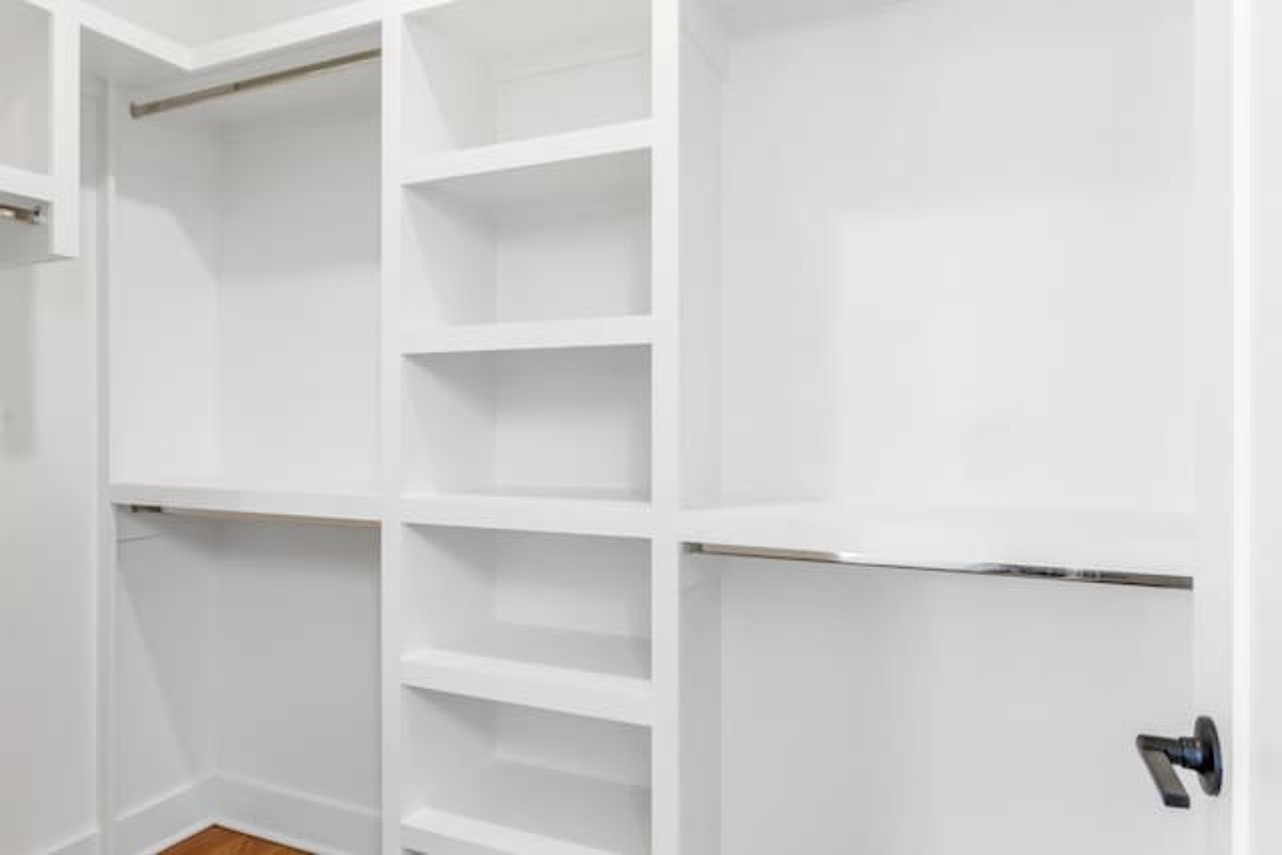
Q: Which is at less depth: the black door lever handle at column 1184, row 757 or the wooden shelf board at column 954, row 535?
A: black door lever handle
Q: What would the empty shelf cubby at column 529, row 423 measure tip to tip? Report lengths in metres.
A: 0.52
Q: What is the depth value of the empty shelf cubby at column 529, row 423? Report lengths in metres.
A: 2.00
